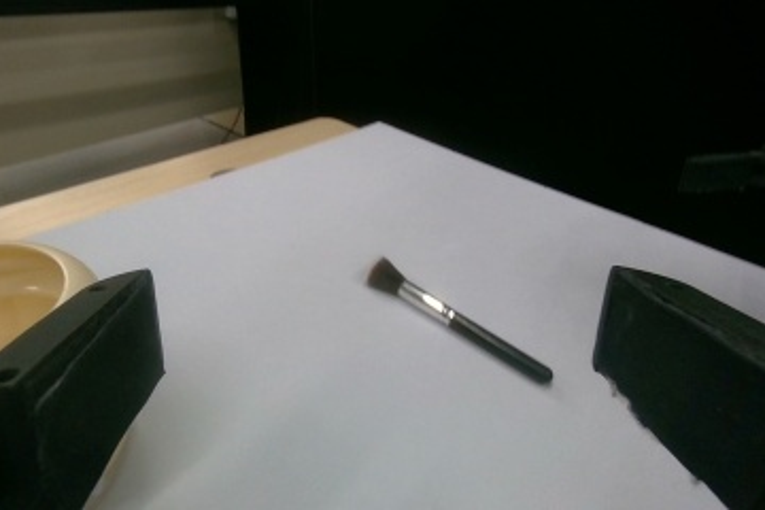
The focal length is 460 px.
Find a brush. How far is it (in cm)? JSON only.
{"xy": [385, 281], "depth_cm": 35.4}
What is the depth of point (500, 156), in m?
1.080
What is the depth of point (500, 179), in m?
0.546
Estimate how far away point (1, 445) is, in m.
0.055
